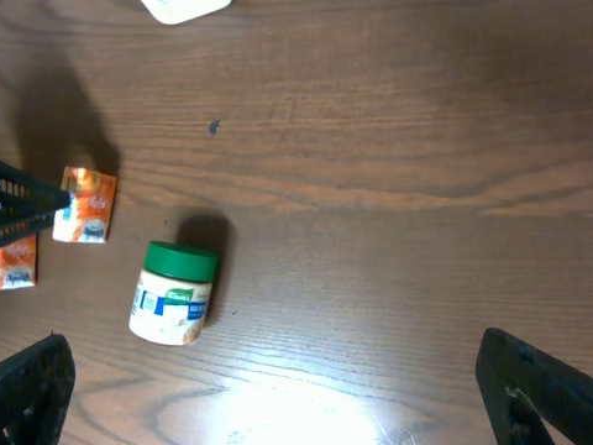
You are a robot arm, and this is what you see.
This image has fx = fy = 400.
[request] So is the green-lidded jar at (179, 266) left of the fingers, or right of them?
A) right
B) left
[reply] B
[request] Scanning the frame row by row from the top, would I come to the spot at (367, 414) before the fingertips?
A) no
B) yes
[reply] A
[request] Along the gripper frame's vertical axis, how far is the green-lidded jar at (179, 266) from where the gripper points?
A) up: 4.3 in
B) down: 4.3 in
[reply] B
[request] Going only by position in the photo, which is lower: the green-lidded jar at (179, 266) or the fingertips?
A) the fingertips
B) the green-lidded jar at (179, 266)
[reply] A
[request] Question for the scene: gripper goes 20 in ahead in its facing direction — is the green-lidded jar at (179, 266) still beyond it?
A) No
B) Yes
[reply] A
